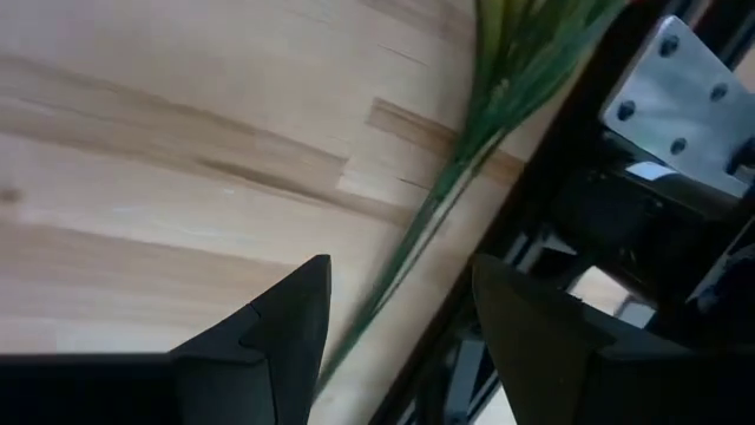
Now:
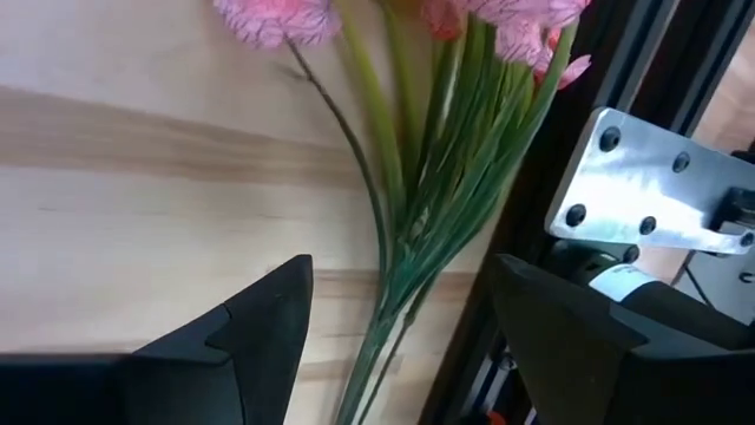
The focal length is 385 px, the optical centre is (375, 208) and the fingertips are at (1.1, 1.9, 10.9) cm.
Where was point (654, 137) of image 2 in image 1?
[704, 60]
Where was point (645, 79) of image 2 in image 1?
[713, 3]
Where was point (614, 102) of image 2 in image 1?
[680, 12]
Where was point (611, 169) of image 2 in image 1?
[663, 77]
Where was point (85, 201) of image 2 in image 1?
out of view
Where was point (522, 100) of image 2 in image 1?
out of view
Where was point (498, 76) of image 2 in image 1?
out of view
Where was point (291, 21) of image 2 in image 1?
out of view
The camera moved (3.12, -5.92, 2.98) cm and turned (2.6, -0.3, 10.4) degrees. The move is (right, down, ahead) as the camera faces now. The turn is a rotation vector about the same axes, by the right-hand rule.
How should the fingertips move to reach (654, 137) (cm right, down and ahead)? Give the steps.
In image 1: (704, 60)
Lens distortion: small
Without the rotation = (704, 60) rotated by (-2.6, 0.3, -10.4) degrees = (671, 23)
Shift in y = 23 − 137 = -114 px
Pixels from centre = 23 − 208 = -185 px
Depth = (focal length × move down − pixels from centre × move ahead) / shift = (385 × (-5.92) − (-185) × 2.98) / (-114) = (-2279.2 − (-551.3)) / (-114) = -1727.9 / (-114) = 15.2 cm
Right of the camera ≈ 11.2 cm
Down from the camera ≈ -2.9 cm
Offset = (right, down, depth) − fingertips = (11.2, -2.9, 15.2) − (1.1, 1.9, 10.9) = (10.1, -4.8, 4.3) cm
Between the fingers? no
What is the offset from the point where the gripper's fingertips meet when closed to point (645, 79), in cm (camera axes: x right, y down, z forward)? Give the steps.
In image 1: (713, 3)
Lens distortion: small
Without the rotation = (713, 3) rotated by (-2.6, 0.3, -10.4) degrees = (668, -32)
Shift in y = -32 − 79 = -111 px
Pixels from centre = -32 − 208 = -240 px
Depth = (focal length × move down − pixels from centre × move ahead) / shift = (385 × (-5.92) − (-240) × 2.98) / (-111) = (-2279.2 − (-715.2)) / (-111) = -1564 / (-111) = 14.1 cm
Right of the camera ≈ 10.1 cm
Down from the camera ≈ -4.8 cm
Offset = (right, down, depth) − fingertips = (10.1, -4.8, 14.1) − (1.1, 1.9, 10.9) = (9.0, -6.7, 3.2) cm
Between the fingers? no
